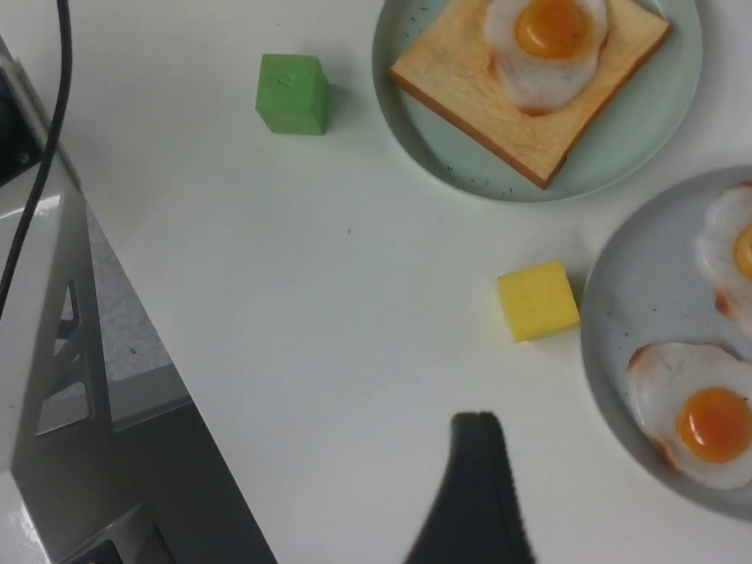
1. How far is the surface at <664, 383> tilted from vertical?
Around 86 degrees.
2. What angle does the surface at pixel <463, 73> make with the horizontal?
Around 3 degrees.
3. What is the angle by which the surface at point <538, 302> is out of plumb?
Around 89 degrees.
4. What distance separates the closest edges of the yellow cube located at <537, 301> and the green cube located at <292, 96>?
Around 143 millimetres.
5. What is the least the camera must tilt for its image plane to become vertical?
Around 76 degrees.
